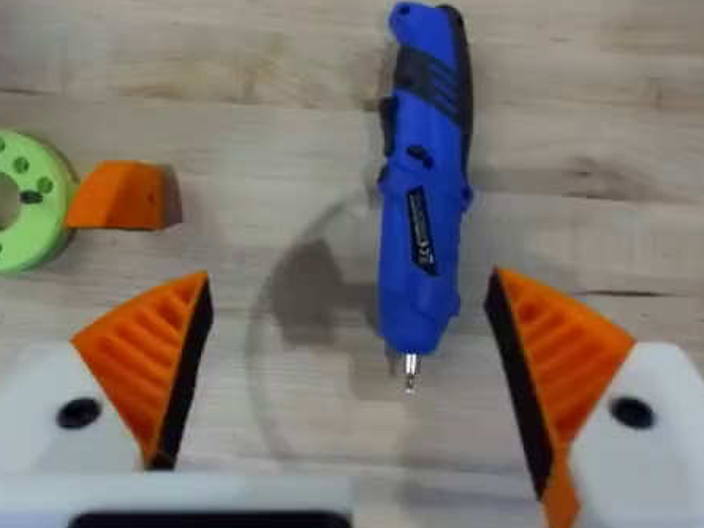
<question>How far are the surface at <375, 375> and the surface at <301, 465> from each other? No need to be exact. Answer in a sentence.</question>
<answer>The surface at <375, 375> and the surface at <301, 465> are 0.08 m apart.</answer>
<question>Estimate the camera's range to the screwdriver near <424, 173>. No need to be exact. Answer in a sentence.</question>
<answer>Along the camera's viewing axis, the screwdriver near <424, 173> is 0.33 m out.</answer>
<question>From this vantage point, how far off is the surface at <611, 179>? No need to be exact. Answer in a sentence.</question>
<answer>In this image, the depth of the surface at <611, 179> is roughly 0.36 m.</answer>
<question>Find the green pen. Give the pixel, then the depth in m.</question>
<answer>The camera can't see the green pen from here.</answer>
